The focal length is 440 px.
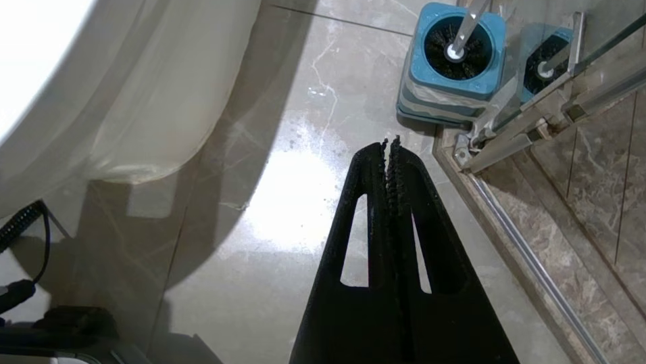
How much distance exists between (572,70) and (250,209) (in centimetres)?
42.8

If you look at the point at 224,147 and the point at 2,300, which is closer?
the point at 2,300

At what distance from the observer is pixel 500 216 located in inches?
21.96

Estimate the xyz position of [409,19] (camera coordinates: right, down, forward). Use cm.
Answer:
(12.9, -24.5, 65.4)

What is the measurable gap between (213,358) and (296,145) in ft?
1.008

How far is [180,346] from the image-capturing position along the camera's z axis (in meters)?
0.585

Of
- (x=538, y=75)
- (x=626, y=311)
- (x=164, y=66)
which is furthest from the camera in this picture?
(x=626, y=311)

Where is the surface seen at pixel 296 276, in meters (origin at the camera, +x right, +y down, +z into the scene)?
(-0.039, 0.128, 0.598)

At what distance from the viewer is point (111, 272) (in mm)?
600

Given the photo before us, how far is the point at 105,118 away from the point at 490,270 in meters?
0.497

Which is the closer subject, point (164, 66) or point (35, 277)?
point (164, 66)

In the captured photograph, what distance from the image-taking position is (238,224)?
0.607 metres

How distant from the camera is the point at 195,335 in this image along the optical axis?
23.10 inches

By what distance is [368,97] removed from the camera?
0.634 metres

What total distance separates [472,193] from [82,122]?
0.455m

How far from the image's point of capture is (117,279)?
59.9cm

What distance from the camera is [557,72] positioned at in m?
0.338

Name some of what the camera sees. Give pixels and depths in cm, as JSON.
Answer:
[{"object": "slim white plastic toilet brush", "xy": [474, 7], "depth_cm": 39.8}]
